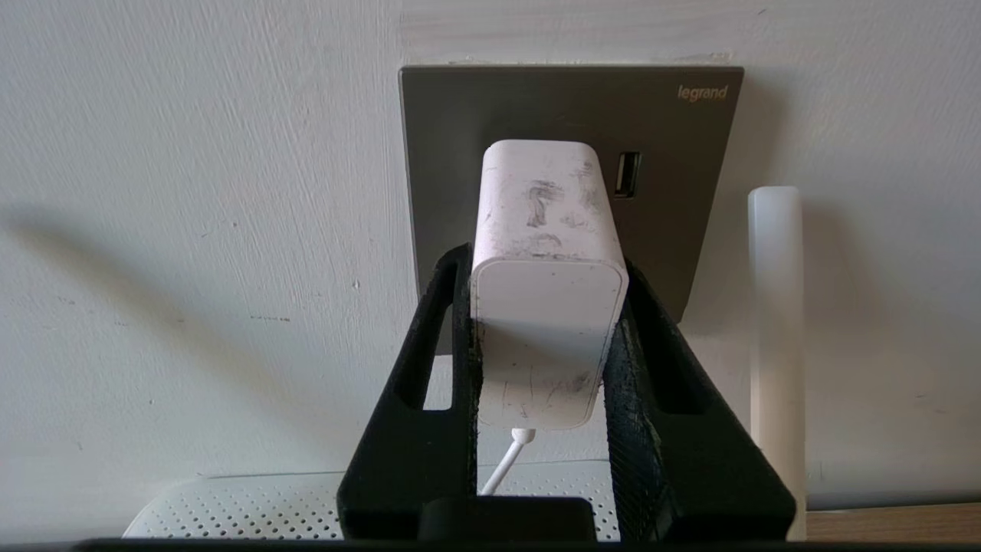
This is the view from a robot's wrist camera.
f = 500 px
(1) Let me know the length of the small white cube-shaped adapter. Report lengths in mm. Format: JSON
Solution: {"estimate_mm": 70}
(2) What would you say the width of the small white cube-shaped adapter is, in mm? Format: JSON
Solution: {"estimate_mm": 30}
